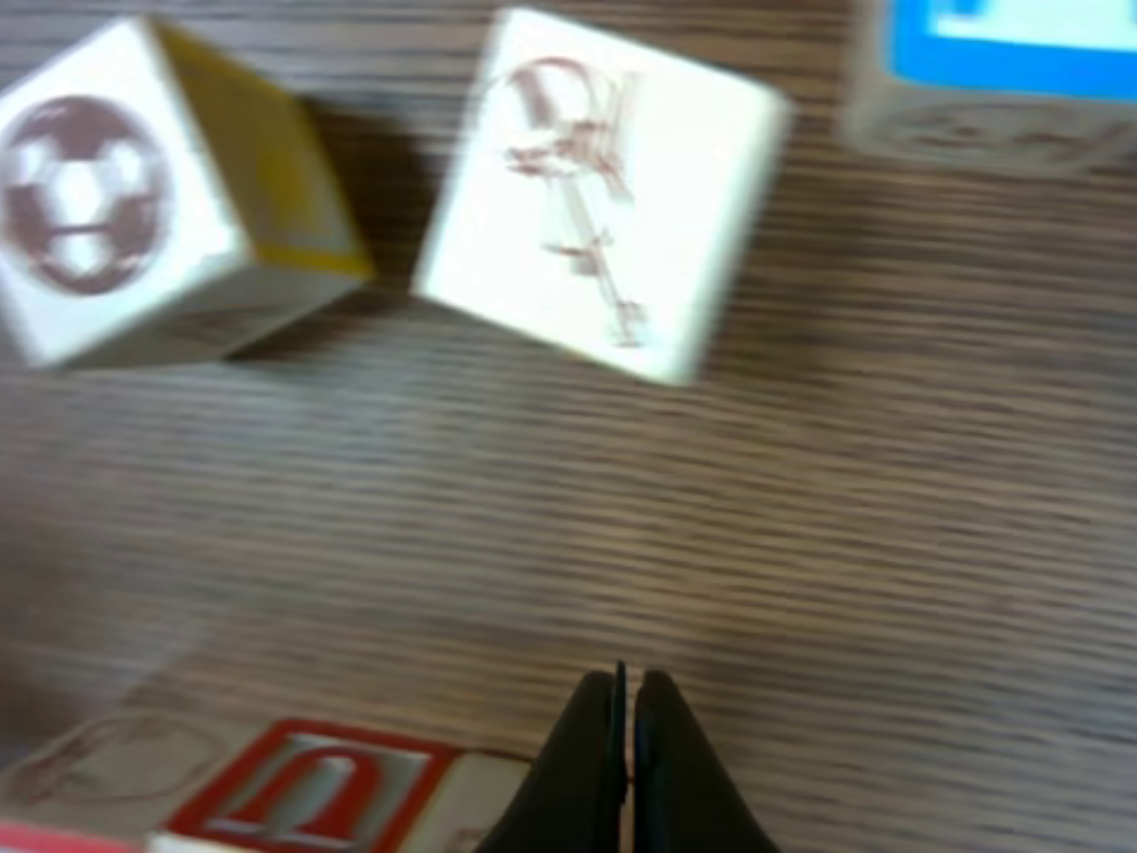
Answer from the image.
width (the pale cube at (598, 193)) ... 0.031 m
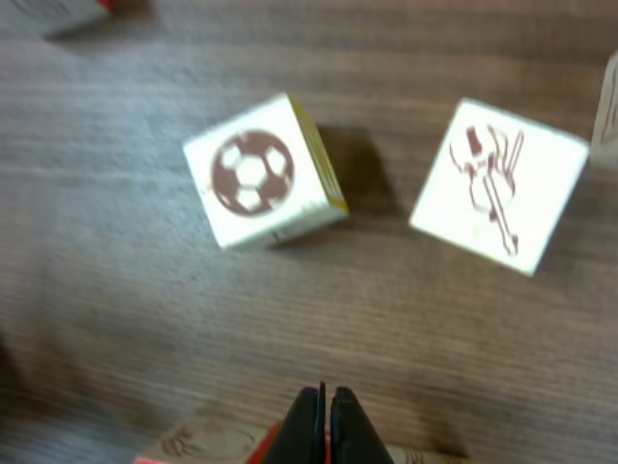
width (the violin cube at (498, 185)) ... 0.029 m
